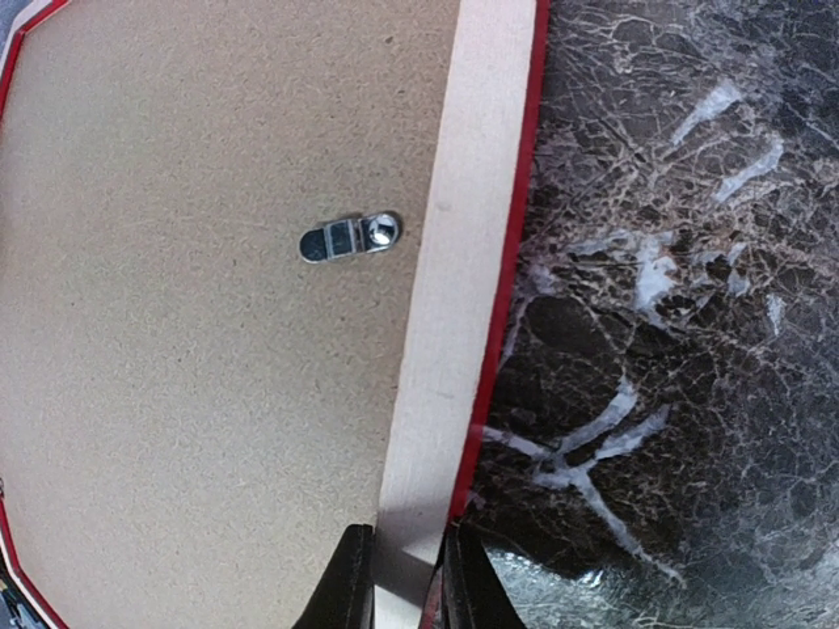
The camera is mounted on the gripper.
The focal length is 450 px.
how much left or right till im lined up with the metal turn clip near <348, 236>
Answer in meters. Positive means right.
-0.014
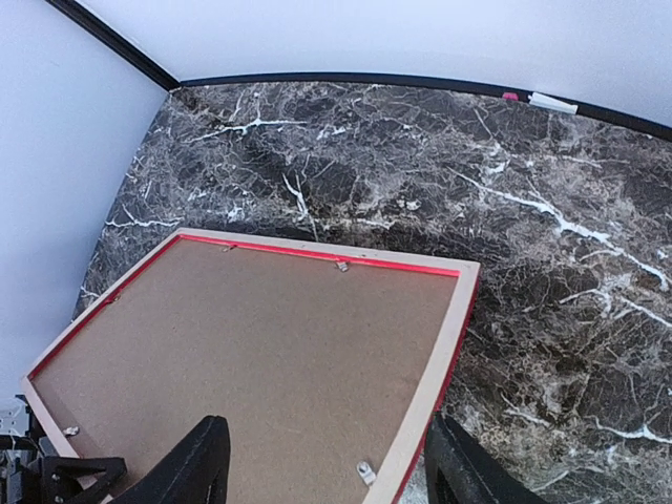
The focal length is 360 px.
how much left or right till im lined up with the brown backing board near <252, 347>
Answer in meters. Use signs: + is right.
-0.063
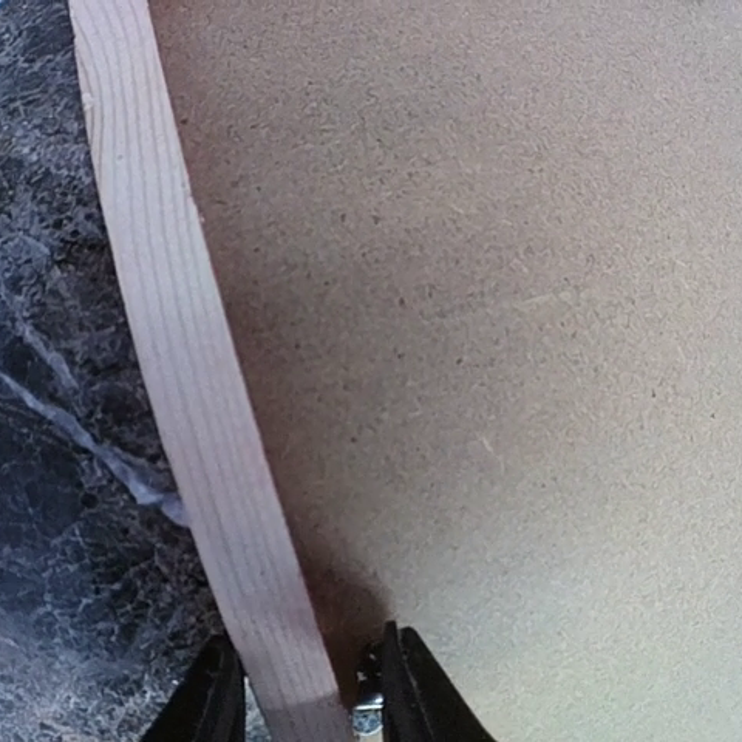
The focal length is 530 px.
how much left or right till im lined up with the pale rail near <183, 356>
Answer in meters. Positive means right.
-0.021
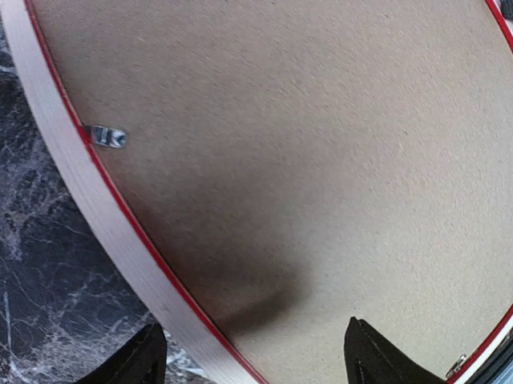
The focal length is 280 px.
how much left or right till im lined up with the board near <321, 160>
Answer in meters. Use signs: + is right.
0.028
